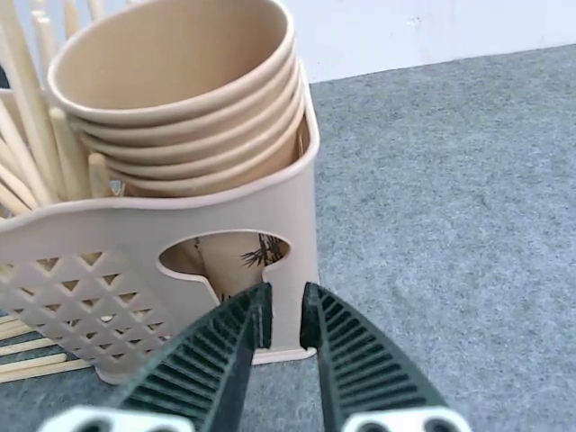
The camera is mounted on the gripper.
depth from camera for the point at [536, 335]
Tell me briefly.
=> The z-distance from the camera to the point at [536, 335] is 24.3 centimetres.
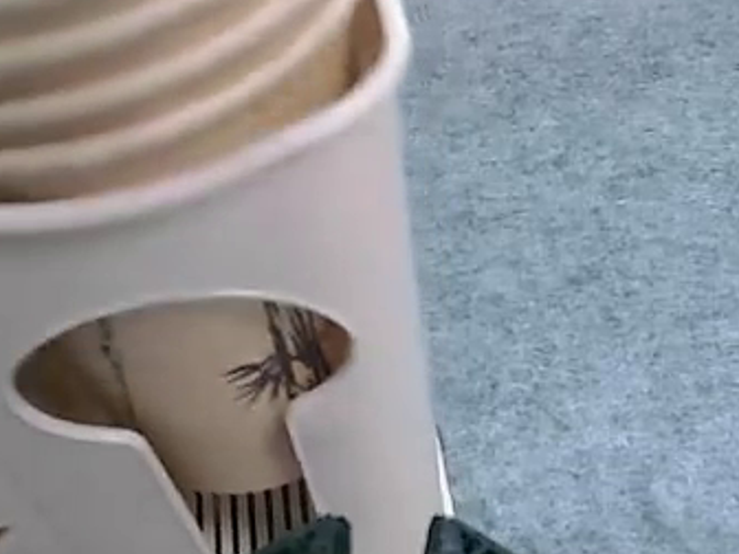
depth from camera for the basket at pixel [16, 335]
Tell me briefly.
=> The z-distance from the camera to the basket at pixel [16, 335] is 12.9 centimetres.
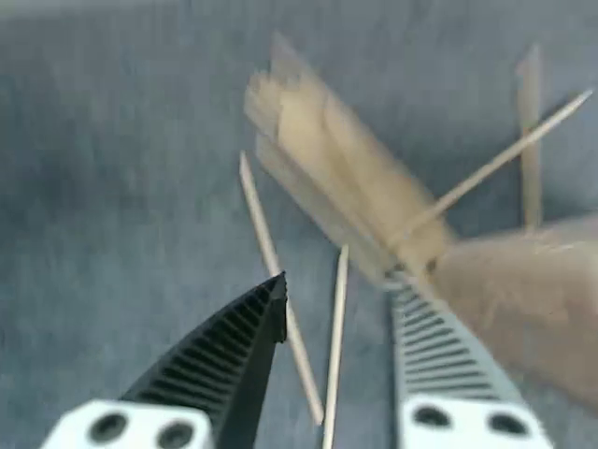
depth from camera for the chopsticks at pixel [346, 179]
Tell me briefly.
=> The z-distance from the camera to the chopsticks at pixel [346, 179] is 30.8 centimetres.
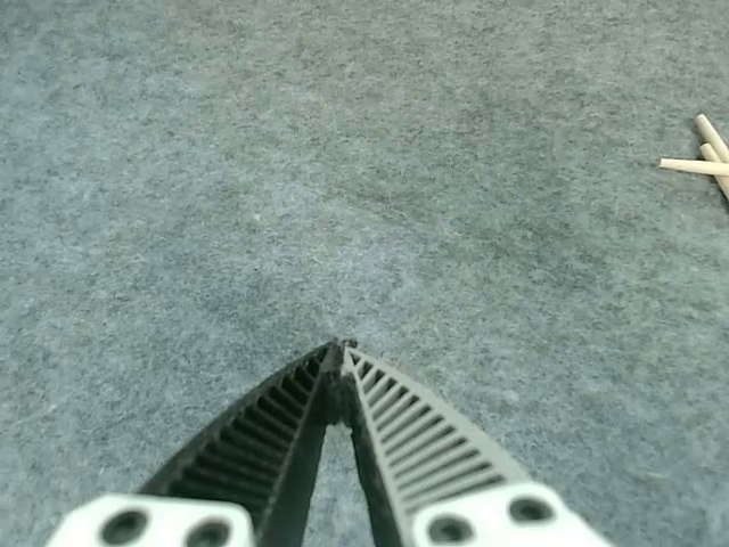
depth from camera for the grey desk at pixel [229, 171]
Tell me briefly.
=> The z-distance from the camera to the grey desk at pixel [229, 171] is 26.4 centimetres.
